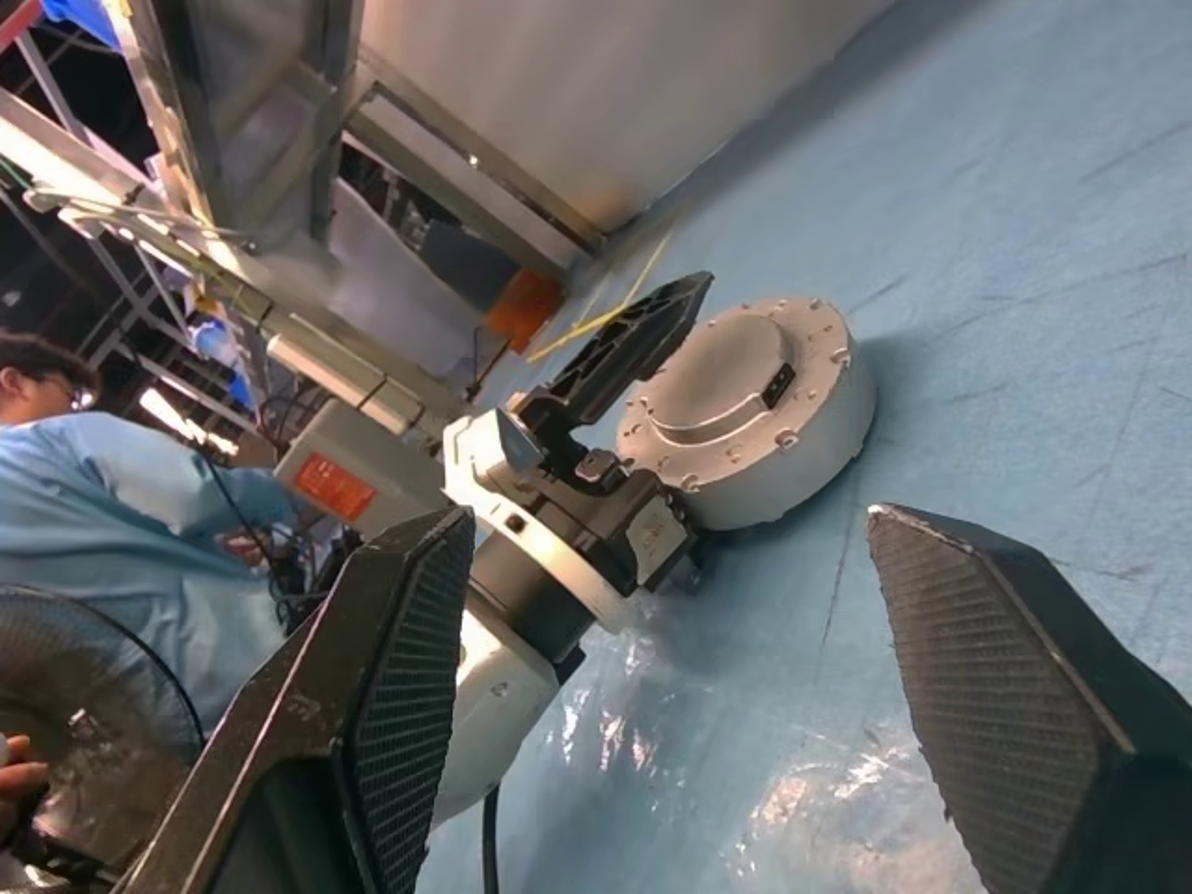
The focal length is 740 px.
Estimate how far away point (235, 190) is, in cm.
78.4
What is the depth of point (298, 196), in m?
0.92
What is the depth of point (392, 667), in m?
0.07
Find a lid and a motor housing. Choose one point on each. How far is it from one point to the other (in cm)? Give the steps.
Lid: at (725, 364), depth ≈ 26.9 cm
Motor housing: at (794, 447), depth ≈ 23.3 cm
Difference in the image plane ≈ 3.4 cm
Depth difference = 26.9 - 23.3 = 3.6 cm
Distance = √(difference in the image plane² + depth difference²) = √(3.4² + 3.6²) = 5.0 cm
